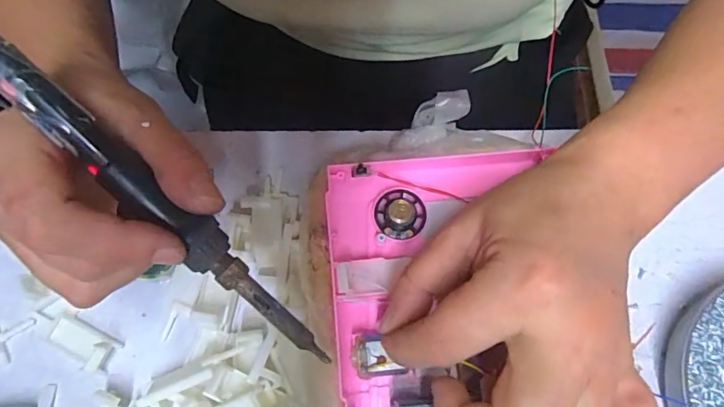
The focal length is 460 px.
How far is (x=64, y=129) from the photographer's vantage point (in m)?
0.169

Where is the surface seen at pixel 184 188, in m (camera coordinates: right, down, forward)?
(-0.067, -0.006, 0.174)

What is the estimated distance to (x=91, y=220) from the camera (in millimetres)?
156

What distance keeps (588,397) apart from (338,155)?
20.3 centimetres

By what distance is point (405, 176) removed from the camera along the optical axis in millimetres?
263

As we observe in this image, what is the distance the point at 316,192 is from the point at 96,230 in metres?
0.122

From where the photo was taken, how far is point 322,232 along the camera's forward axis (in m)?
0.249

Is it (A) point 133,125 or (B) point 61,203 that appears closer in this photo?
(B) point 61,203

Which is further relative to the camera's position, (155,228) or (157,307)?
(157,307)

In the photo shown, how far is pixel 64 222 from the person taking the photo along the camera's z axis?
0.151 meters

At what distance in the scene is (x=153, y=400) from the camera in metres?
0.239

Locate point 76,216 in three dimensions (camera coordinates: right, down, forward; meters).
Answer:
(-0.095, 0.004, 0.153)

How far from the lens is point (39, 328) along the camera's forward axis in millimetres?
267

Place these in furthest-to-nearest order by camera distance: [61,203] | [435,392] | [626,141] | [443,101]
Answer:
[443,101]
[626,141]
[435,392]
[61,203]

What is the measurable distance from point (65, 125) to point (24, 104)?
0.58 inches

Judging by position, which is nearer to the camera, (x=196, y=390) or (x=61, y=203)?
(x=61, y=203)

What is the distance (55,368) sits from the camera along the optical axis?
0.854ft

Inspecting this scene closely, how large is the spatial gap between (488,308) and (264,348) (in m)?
0.132

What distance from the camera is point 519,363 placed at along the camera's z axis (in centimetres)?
16.1

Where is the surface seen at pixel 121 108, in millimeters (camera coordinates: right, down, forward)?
(-99, -39, 190)

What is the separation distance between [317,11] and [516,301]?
0.212 meters

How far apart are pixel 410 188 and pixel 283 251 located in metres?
0.083

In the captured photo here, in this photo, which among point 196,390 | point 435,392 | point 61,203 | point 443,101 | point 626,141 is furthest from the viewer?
point 443,101
